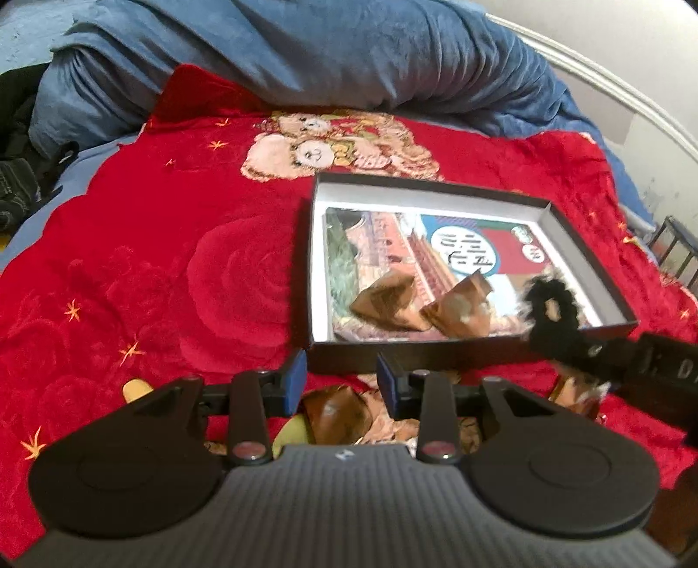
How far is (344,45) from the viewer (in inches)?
18.29

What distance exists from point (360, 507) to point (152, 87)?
620 millimetres

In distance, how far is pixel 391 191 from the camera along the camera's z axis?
35.6 cm

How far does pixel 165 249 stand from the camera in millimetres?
268

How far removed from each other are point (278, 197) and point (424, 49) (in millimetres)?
432

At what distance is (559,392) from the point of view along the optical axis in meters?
0.203

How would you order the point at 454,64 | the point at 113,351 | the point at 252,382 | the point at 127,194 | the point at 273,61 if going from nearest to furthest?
the point at 252,382 < the point at 113,351 < the point at 127,194 < the point at 273,61 < the point at 454,64

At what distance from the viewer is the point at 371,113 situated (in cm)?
60.8

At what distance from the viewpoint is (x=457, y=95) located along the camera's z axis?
2.056 feet

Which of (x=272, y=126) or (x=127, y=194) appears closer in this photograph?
(x=127, y=194)

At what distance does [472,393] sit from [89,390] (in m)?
0.236

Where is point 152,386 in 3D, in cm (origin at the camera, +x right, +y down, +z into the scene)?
(-13.0, 7.3, 18.2)

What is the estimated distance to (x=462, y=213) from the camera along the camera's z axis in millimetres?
370

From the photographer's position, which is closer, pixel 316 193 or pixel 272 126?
pixel 316 193

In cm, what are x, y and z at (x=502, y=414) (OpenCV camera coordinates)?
(4.0, 3.5, 7.0)

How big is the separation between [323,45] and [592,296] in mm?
559

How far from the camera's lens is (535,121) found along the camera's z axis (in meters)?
0.658

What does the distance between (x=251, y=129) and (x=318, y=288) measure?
36.2 cm

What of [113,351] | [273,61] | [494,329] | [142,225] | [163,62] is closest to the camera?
[113,351]

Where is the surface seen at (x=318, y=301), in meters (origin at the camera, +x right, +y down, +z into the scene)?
(-0.022, 0.019, 0.256)

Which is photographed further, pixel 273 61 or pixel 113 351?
pixel 273 61

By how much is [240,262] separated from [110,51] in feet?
1.565

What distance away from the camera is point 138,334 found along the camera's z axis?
20.4 cm
